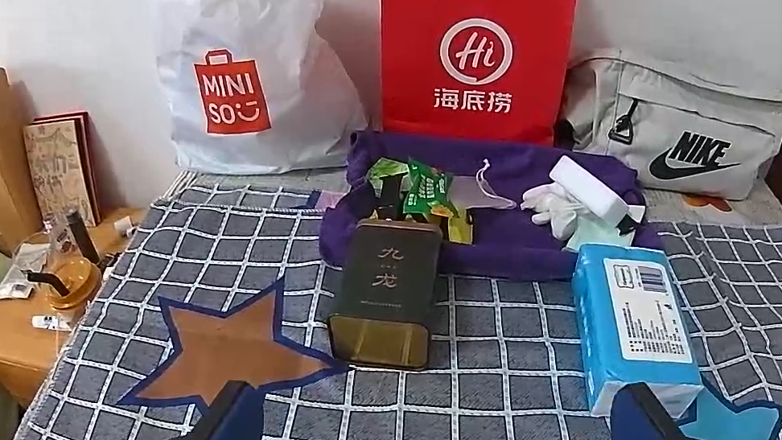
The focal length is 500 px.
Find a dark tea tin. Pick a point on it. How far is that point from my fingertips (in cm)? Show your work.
Where the fingertips would meet: at (436, 384), depth ~ 13.1 cm
Dark tea tin: at (384, 291), depth ~ 38.5 cm
Ahead = object depth - fingertip depth = 38.5 - 13.1 = 25.4 cm
Right of the fingertips ~ -4.1 cm
Down from the fingertips ~ -0.6 cm
Straight-line distance = sqrt(ahead**2 + right**2 + down**2) = sqrt(25.4**2 + (-4.1)**2 + (-0.6)**2) = 25.7 cm
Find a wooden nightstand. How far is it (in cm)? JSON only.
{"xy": [18, 339], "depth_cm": 56.3}
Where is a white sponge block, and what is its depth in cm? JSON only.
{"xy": [594, 182], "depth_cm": 48.7}
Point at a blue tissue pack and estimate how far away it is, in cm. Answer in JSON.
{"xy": [634, 324], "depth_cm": 38.0}
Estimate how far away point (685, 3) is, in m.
0.604
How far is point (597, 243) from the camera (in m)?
0.453
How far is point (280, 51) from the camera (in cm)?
46.8
